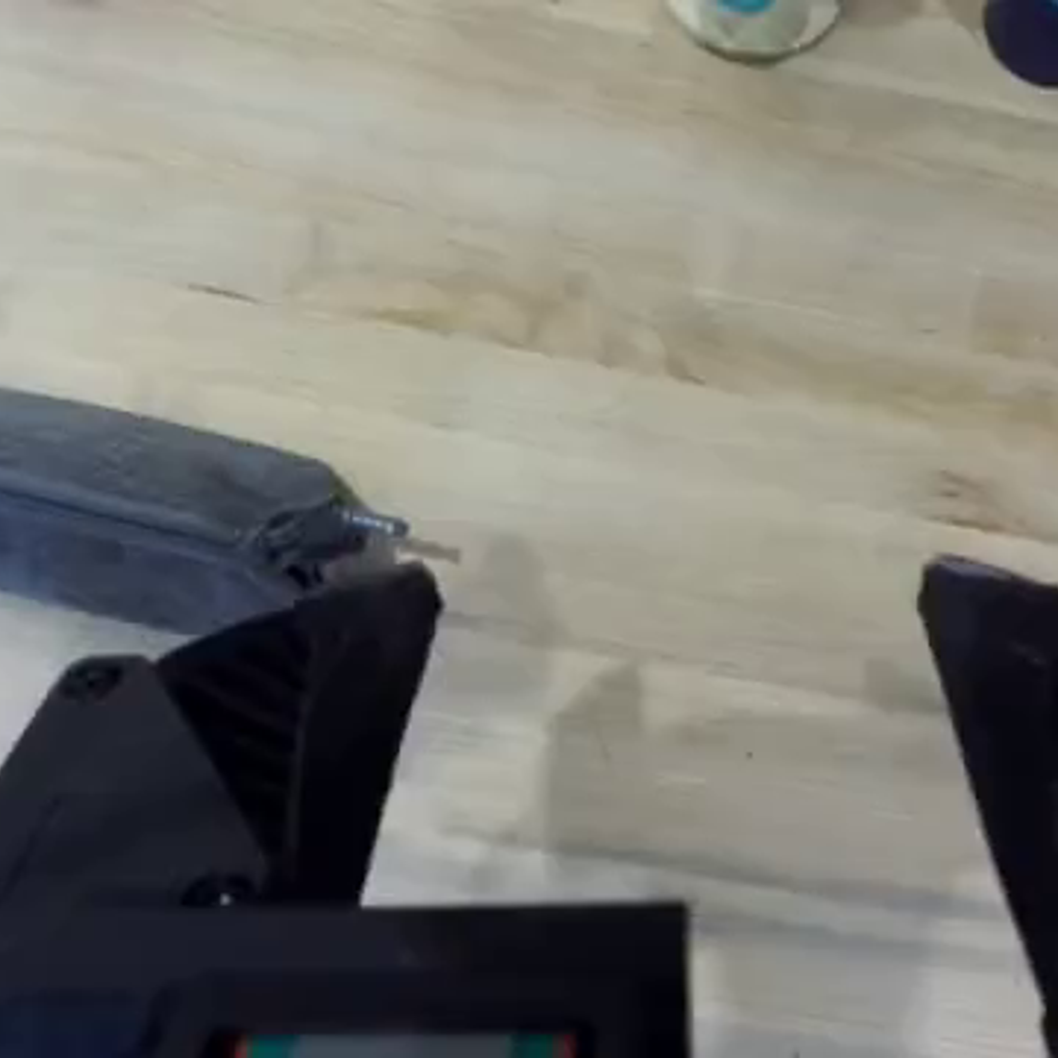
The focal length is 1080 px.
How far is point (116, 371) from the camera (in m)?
0.501
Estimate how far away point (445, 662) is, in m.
0.484
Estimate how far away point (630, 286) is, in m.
0.531
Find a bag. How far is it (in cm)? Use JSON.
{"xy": [54, 506], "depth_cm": 39.5}
